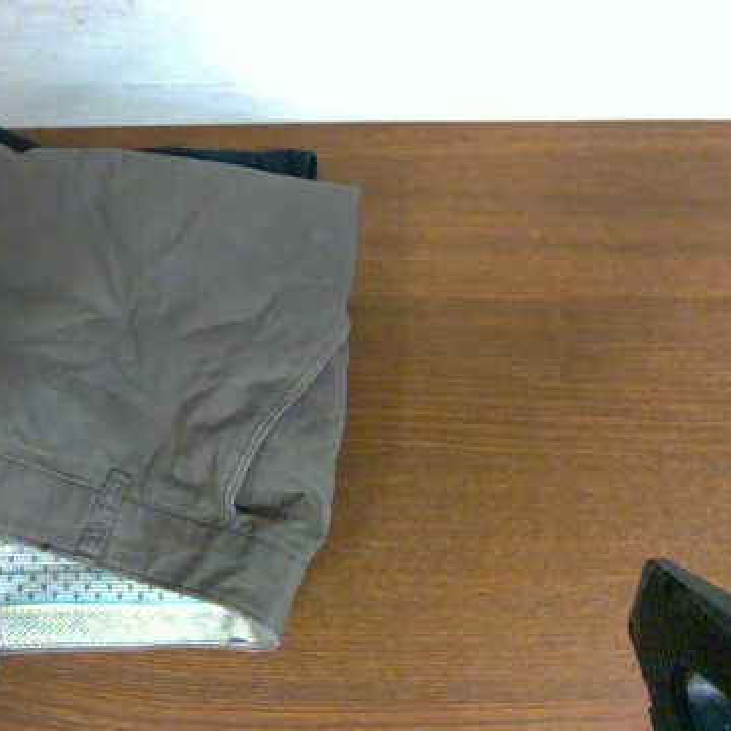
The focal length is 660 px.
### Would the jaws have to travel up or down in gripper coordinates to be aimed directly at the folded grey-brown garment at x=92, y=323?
The gripper should go down.

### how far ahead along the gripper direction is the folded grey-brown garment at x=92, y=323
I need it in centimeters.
Around 25.5 cm to go.

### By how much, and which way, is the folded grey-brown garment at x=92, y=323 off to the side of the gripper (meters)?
Around 0.121 m left.

